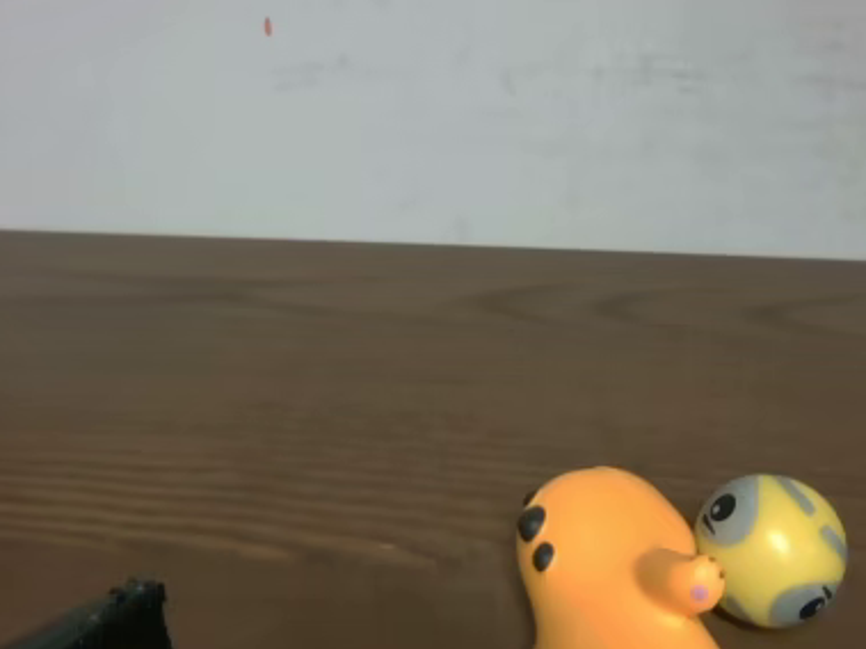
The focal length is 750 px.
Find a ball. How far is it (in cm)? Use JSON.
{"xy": [768, 524], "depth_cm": 27.2}
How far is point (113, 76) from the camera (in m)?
0.56
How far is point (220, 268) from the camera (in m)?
0.57
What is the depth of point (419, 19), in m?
0.53
